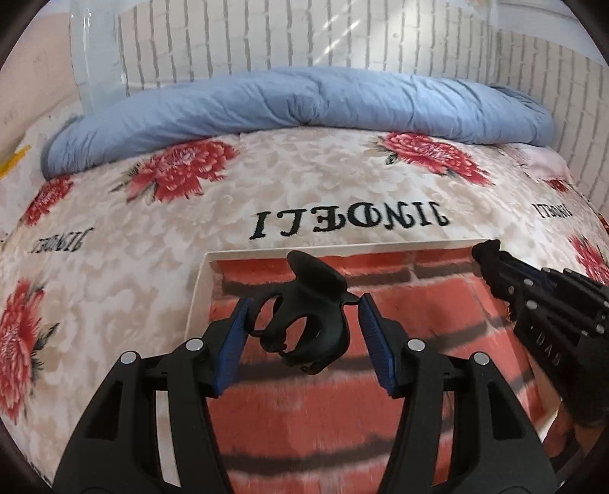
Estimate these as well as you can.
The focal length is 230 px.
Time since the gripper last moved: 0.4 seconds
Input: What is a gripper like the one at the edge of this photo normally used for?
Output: It is normally used for grasping, holding and moving objects.
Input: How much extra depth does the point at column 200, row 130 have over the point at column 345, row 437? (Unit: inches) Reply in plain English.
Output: Around 14.7 inches, I think.
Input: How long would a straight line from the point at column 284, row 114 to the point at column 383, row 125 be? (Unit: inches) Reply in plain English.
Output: My estimate is 10.1 inches.
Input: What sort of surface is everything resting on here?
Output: It looks like a bed or similar surface covered with a cream, floral-patterned fabric that has dark lettering on it.
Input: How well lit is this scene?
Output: It is fairly evenly and brightly lit, so the main objects are easy to make out.
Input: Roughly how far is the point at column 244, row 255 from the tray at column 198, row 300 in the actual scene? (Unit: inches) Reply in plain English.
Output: The distance is about 2.4 inches.
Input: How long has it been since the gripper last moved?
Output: 0.4 seconds
